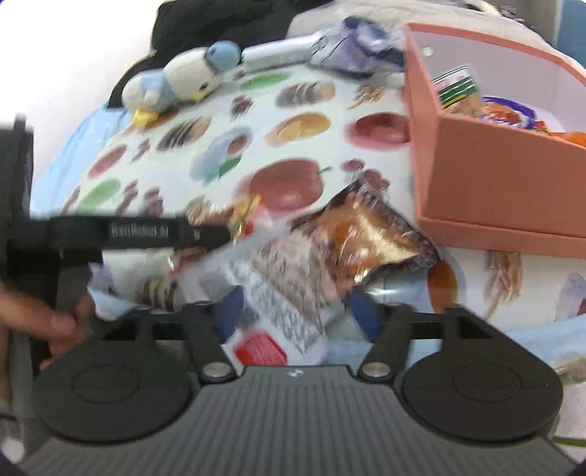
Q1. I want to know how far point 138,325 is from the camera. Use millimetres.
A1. 72

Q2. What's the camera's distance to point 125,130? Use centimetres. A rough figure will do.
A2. 51

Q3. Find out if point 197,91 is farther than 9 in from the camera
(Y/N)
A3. Y

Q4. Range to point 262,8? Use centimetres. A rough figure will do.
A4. 59

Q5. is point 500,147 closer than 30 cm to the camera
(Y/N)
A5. Y

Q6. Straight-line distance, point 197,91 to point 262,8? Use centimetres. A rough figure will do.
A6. 38

